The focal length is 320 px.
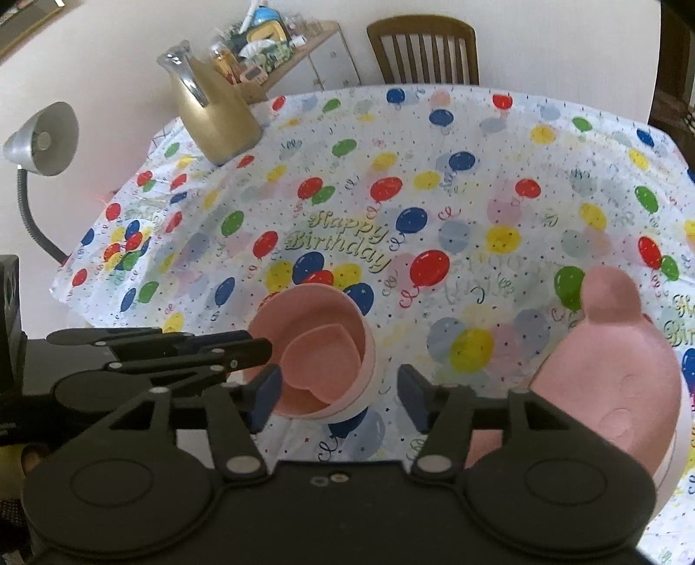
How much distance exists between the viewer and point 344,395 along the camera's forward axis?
236 mm

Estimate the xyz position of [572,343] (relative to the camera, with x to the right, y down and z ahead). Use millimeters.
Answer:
(191, 39, 214)

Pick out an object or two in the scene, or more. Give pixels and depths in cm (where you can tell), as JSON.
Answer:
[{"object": "gold jug", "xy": [213, 117], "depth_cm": 54.1}, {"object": "desk lamp", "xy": [43, 139]}, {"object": "pink bear-shaped plate", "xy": [608, 370], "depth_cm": 21.1}, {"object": "round pink bowl", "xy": [352, 313], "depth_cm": 26.4}, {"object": "wooden chair", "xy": [424, 52], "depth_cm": 95.8}, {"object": "smaller heart-shaped pink bowl", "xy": [322, 352], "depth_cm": 28.2}]

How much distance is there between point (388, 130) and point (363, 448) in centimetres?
49.1

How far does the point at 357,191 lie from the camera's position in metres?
0.450

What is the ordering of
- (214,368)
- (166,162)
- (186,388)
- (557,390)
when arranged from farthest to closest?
(166,162) → (557,390) → (214,368) → (186,388)

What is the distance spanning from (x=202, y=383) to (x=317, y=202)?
1.242 ft

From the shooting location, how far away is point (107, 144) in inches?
27.60

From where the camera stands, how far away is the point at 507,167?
0.391 metres

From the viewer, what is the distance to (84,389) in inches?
4.11

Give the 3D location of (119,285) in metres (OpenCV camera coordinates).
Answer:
(-0.445, -0.020, 0.542)

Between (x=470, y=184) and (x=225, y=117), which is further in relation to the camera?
(x=225, y=117)

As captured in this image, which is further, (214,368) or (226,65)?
(226,65)

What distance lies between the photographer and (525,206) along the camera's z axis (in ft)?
1.147

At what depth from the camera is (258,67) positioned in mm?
772

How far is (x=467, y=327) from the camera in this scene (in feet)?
1.010

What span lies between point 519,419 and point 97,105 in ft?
3.641

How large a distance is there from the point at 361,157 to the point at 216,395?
1.585ft
